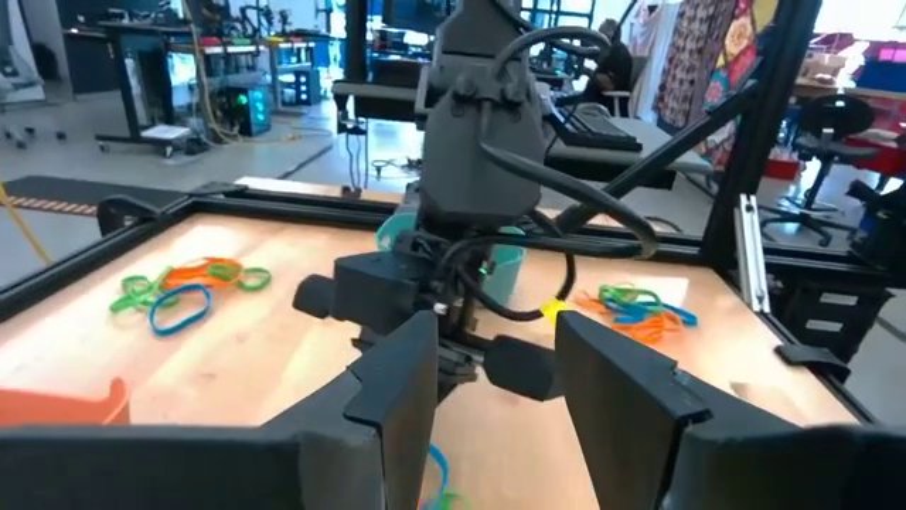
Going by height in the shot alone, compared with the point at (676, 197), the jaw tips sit lower.
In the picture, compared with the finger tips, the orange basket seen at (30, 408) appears lower.
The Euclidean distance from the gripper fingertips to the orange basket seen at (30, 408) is 32.0 centimetres.
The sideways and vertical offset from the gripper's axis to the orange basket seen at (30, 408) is 26.6 centimetres to the left and 12.2 centimetres down.
